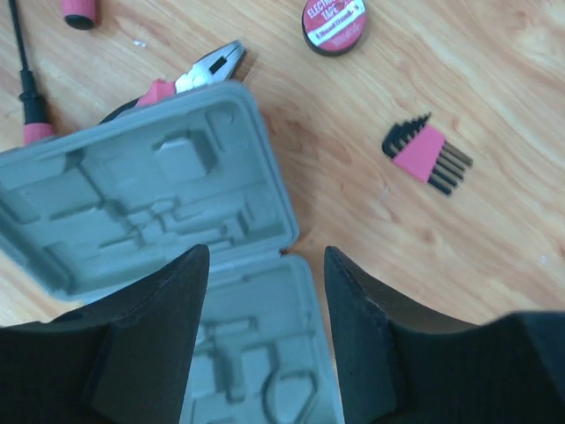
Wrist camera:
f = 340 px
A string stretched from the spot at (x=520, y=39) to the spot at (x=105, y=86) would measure 30.0 cm.
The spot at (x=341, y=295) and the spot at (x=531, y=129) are 21.9 cm apart.
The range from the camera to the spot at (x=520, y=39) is 23.1 cm.
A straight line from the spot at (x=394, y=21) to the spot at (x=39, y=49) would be 26.8 cm long.
